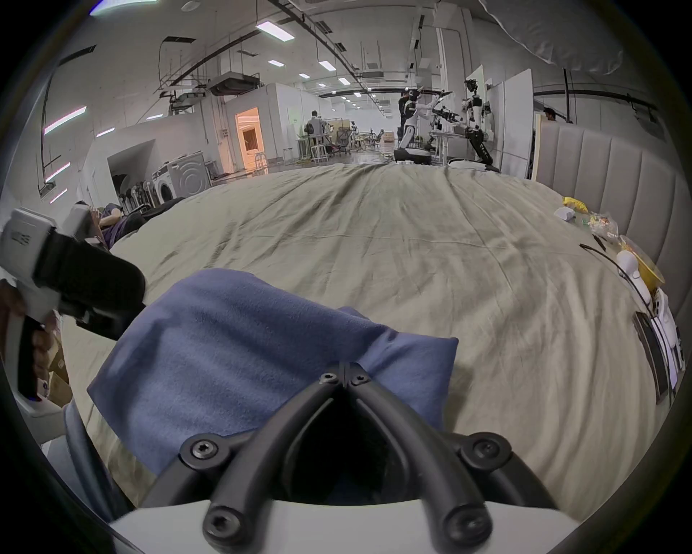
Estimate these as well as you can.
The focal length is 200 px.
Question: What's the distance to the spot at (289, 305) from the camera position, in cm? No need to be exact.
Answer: That's 13 centimeters.

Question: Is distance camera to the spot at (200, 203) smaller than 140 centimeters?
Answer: yes

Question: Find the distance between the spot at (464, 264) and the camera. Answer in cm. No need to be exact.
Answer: Estimated at 21 centimeters.

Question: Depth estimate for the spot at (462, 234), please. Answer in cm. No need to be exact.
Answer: It's about 27 centimeters away.

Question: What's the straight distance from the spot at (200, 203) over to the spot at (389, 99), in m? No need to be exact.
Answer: I'd say 6.96 meters.

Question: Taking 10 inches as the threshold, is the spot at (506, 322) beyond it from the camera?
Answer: no

